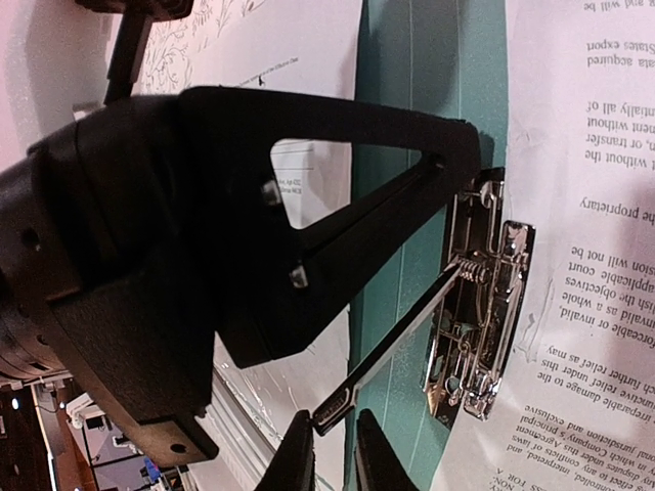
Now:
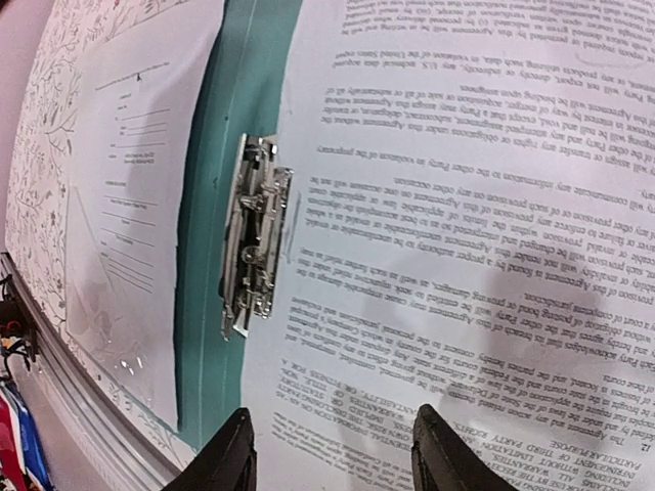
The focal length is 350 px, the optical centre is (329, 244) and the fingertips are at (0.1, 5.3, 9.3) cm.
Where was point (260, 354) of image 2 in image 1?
[466, 456]
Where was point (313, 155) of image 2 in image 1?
[574, 213]
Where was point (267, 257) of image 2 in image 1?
[496, 350]
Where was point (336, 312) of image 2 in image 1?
[583, 430]
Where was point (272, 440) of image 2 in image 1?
out of view
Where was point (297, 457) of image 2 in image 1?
out of view
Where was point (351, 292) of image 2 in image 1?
[611, 409]
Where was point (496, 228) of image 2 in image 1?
out of view
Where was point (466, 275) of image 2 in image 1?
out of view
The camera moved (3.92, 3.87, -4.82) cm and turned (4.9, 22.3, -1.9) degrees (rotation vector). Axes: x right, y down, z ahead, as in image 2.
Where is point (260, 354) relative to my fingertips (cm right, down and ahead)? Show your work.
In image 1: (466, 456)
Lens distortion: too large to triangulate
Depth by eye ≈ 16.4 cm
Right of the camera ≈ -3.4 cm
Down from the camera ≈ 5.4 cm
From the fingertips = (right, down, depth) − fingertips = (-3.4, 5.4, 16.4) − (0.1, 5.3, 9.3) = (-3.5, 0.1, 7.1) cm
Is that point where the fingertips would close? no
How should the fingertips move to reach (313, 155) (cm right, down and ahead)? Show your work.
In image 1: (574, 213)
Lens distortion: too large to triangulate
Depth by eye ≈ 14.8 cm
Right of the camera = (x − centre x) × depth ÷ focal length = (313 − 329) × 14.8 ÷ 350 = -0.7 cm
Down from the camera = (y − centre y) × depth ÷ focal length = (155 − 244) × 14.8 ÷ 350 = -3.8 cm
From the fingertips = (right, down, depth) − fingertips = (-0.7, -3.8, 14.8) − (0.1, 5.3, 9.3) = (-0.8, -9.1, 5.5) cm
Is that point where the fingertips would close? no
